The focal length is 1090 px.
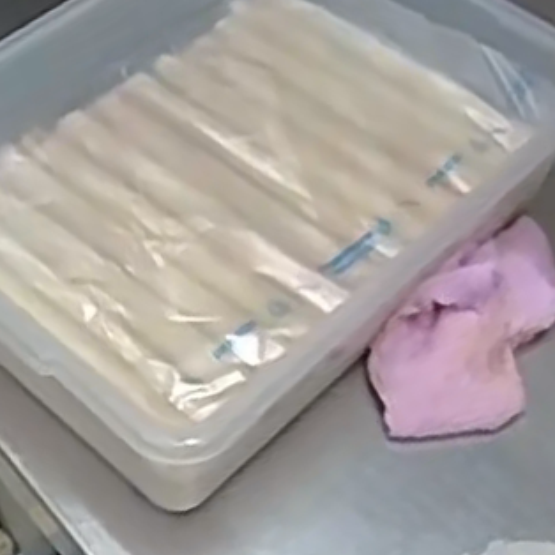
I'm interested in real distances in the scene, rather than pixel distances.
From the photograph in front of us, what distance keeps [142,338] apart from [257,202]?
0.377 feet

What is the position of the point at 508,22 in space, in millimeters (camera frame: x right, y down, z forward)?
(133, -148, 668)

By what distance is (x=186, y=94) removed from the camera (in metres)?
0.686

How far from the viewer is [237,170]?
64.8 cm

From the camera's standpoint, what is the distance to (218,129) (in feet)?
2.187

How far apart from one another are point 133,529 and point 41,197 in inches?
7.83

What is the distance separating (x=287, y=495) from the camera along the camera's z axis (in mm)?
572

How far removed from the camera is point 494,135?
2.211ft

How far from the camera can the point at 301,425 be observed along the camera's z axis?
0.599 m

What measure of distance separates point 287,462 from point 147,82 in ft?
0.845

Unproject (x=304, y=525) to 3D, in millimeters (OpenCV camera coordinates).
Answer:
(14, 128, 559)

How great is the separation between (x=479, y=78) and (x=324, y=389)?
218 mm

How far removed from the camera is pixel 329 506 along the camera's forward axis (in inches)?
22.28

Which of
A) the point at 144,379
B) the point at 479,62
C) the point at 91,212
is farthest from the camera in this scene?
the point at 479,62

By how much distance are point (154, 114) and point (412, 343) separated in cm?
21.1

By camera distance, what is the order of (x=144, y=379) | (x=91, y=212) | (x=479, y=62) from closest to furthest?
(x=144, y=379)
(x=91, y=212)
(x=479, y=62)

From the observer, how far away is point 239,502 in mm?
569

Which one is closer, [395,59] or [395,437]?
[395,437]

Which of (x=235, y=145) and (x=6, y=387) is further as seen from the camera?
(x=235, y=145)

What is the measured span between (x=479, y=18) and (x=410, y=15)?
4.8cm

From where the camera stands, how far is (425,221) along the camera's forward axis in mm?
627

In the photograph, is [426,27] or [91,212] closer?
[91,212]

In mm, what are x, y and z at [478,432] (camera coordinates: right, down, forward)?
(108, 84, 597)
